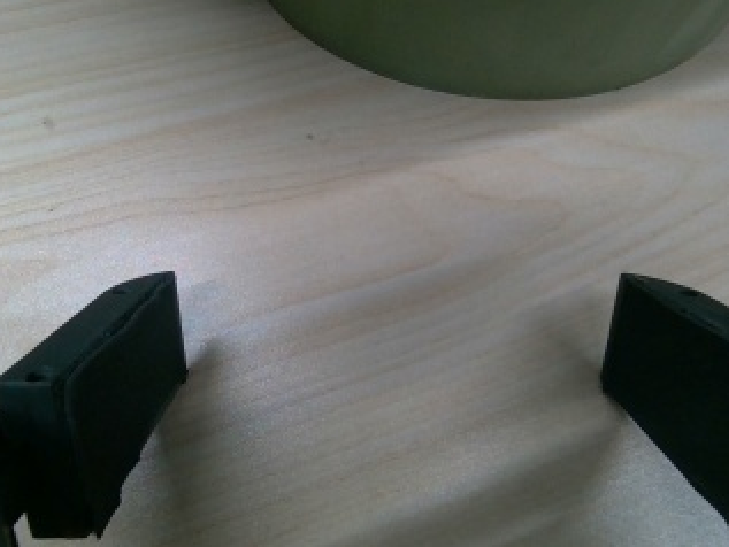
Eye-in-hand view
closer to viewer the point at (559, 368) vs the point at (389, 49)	The point at (559, 368)
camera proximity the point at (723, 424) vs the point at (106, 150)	The point at (723, 424)
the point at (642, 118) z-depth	135 mm
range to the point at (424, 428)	97 mm
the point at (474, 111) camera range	135 mm
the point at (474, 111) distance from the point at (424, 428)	85 mm
